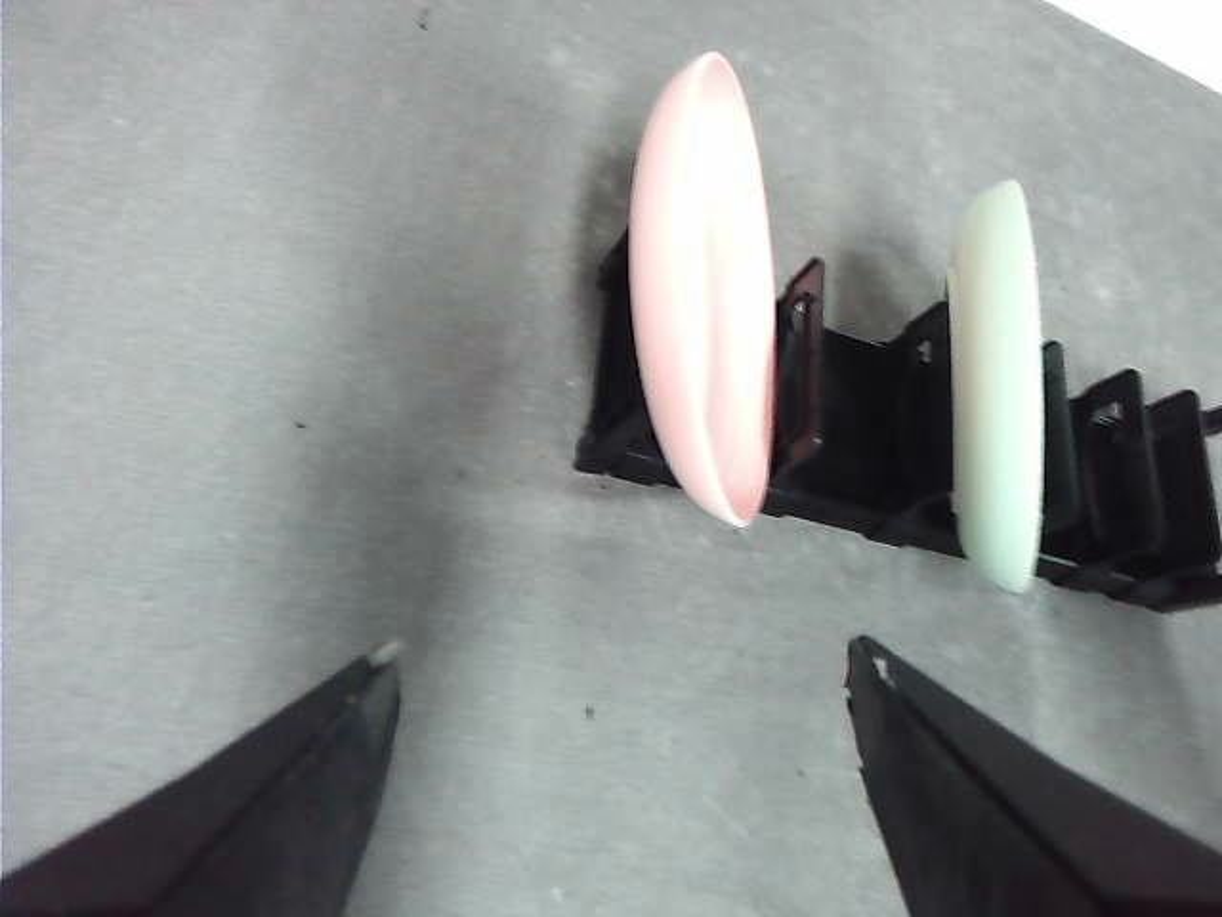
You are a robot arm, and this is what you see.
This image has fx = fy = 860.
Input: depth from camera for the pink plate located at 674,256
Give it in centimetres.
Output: Its depth is about 30.4 centimeters.
